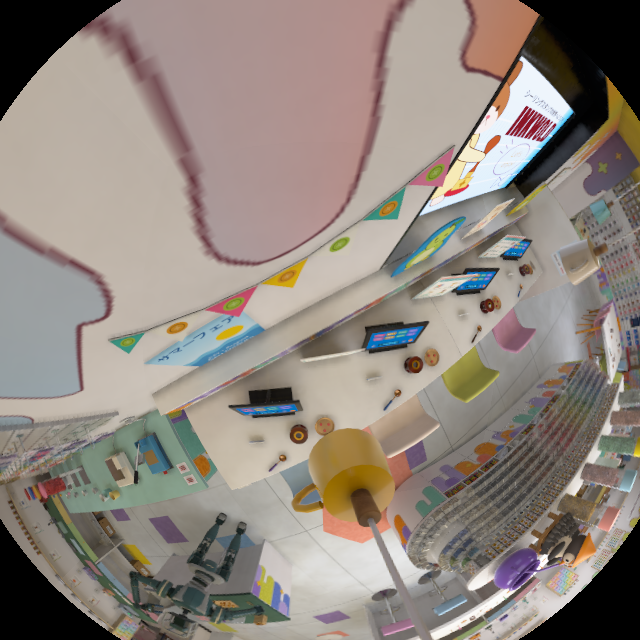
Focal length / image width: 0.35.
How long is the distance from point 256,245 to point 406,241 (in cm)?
80.4

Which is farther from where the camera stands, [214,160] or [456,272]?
[456,272]

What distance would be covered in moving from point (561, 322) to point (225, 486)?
17.677ft

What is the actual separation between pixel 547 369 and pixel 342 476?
3.939 metres

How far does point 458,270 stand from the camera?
114.0 cm

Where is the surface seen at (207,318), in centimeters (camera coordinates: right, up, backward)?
(-24.8, 0.3, -45.9)

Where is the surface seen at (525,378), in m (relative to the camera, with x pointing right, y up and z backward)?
(2.752, -0.783, -2.083)

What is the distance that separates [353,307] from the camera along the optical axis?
33.64 inches

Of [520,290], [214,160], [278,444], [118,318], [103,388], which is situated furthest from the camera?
[520,290]

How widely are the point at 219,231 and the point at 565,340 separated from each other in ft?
15.783

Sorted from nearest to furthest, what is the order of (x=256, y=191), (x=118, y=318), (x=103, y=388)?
(x=256, y=191)
(x=118, y=318)
(x=103, y=388)

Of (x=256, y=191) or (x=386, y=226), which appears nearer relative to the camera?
(x=256, y=191)

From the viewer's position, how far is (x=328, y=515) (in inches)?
67.45

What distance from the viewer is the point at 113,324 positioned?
0.840ft

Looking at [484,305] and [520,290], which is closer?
[484,305]

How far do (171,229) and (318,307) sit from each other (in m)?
0.671

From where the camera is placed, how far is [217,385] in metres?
0.771

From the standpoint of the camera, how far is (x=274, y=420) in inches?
37.07

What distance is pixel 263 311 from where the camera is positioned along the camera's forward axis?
628 millimetres

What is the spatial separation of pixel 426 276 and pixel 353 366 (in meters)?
0.624

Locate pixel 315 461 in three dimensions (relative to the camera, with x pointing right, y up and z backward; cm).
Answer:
(-0.6, -19.4, -26.9)

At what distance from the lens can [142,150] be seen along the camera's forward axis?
0.101 meters

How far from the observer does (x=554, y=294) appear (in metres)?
2.391
